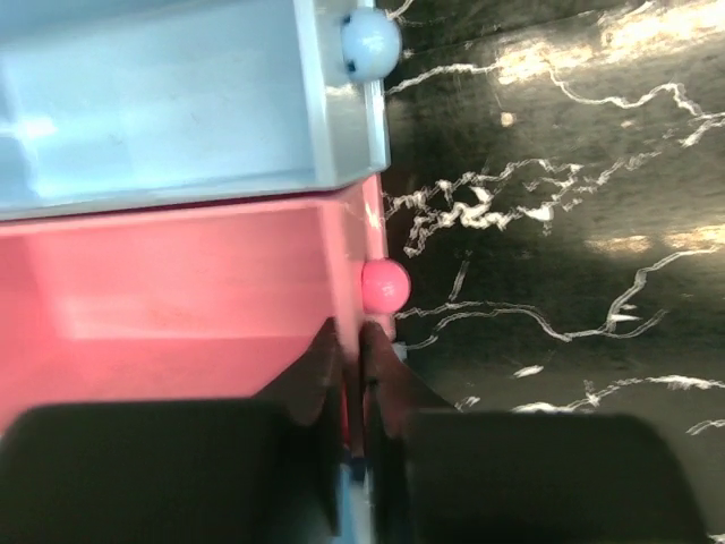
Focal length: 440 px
- the spot at pixel 10,194 camera distance: 195 millimeters.
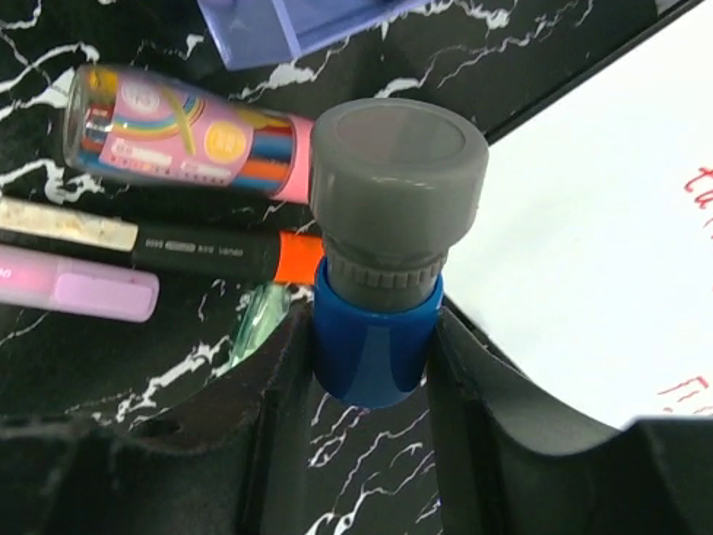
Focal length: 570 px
- the spot at pixel 554,60 camera distance: 413 millimeters.
